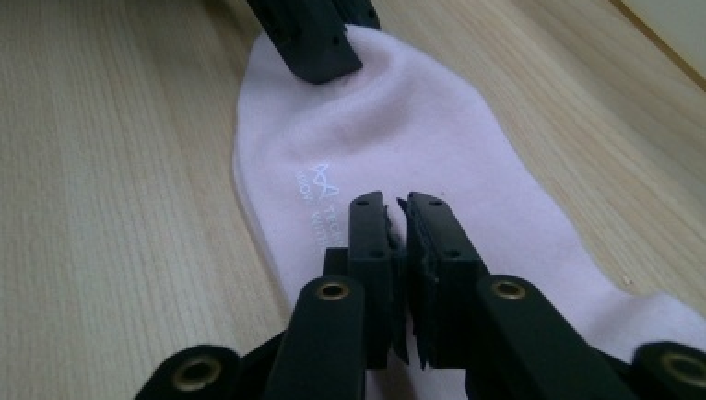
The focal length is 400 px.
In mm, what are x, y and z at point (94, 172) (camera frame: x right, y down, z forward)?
(-81, -9, 127)

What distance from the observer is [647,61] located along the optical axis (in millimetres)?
156

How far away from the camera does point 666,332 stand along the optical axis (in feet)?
0.294

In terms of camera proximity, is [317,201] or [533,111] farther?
[533,111]

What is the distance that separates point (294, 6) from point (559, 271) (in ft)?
0.312

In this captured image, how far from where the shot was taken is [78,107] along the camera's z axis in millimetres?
140

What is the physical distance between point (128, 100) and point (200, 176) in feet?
0.146

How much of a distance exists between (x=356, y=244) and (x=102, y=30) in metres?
0.154

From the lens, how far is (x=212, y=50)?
0.155 metres

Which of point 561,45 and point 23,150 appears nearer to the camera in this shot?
point 23,150

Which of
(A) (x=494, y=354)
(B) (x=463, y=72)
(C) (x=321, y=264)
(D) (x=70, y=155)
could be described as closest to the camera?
(A) (x=494, y=354)

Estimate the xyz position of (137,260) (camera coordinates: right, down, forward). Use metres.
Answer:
(-0.060, 0.017, 0.113)

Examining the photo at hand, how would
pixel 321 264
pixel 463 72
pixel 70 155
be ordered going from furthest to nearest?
pixel 463 72 → pixel 70 155 → pixel 321 264

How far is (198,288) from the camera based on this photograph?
109 millimetres

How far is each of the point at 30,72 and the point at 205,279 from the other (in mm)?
111

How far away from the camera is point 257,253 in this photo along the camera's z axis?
11.4 cm

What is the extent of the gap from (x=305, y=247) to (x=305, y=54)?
0.054 metres

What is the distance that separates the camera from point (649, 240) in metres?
0.118

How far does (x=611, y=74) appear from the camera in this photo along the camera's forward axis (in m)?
0.152

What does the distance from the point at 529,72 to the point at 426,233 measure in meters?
0.109

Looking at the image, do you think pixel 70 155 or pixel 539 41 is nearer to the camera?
pixel 70 155

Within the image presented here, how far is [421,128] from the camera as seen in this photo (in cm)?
11.7

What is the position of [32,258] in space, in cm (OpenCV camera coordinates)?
(-8.9, 1.6, 11.3)
